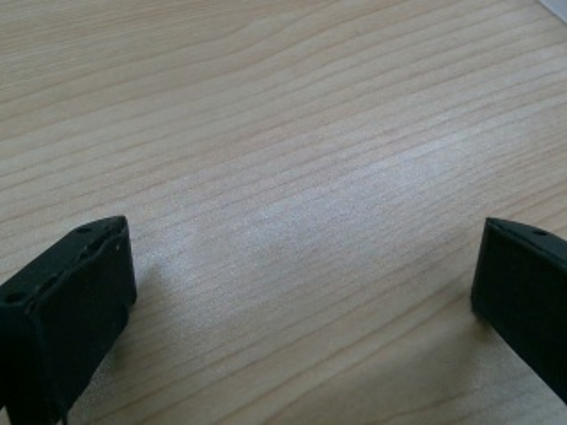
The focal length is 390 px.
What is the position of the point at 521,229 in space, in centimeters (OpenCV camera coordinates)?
(4.7, 0.3, 7.8)

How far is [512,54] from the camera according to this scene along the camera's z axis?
0.477 ft

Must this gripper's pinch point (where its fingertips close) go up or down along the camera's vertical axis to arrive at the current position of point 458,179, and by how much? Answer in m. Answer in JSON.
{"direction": "up", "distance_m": 0.017}

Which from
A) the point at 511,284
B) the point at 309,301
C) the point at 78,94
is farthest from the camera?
the point at 78,94

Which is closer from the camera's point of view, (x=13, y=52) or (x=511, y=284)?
(x=511, y=284)

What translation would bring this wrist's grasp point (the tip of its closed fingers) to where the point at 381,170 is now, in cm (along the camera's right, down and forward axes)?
(2.6, -2.0, 0.5)

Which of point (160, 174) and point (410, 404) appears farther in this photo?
point (160, 174)

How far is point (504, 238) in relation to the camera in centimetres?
7.8

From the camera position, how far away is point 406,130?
0.126 m

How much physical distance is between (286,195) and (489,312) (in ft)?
0.192

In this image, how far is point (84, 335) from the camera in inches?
2.69

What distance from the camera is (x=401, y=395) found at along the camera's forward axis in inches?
3.54

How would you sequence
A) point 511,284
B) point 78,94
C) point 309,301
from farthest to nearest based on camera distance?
1. point 78,94
2. point 309,301
3. point 511,284

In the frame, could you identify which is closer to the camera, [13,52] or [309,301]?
[309,301]

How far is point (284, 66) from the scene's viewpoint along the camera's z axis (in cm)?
13.8

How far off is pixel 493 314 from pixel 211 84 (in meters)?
0.108

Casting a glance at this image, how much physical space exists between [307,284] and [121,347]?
49mm

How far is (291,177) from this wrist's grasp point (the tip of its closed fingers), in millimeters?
18

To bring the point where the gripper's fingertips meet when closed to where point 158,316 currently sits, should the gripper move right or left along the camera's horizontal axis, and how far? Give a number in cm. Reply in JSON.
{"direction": "left", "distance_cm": 3.5}

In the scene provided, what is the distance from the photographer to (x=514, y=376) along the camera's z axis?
0.093m

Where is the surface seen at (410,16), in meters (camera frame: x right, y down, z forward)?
(0.050, -0.077, 0.153)

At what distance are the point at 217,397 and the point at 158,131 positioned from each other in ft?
0.266

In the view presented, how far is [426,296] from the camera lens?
3.98 inches

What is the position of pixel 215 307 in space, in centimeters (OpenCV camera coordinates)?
(-1.7, 2.4, 9.7)

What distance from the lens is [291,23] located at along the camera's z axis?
0.149 m

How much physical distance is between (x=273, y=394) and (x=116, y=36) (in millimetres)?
136

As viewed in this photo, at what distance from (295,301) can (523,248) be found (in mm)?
52
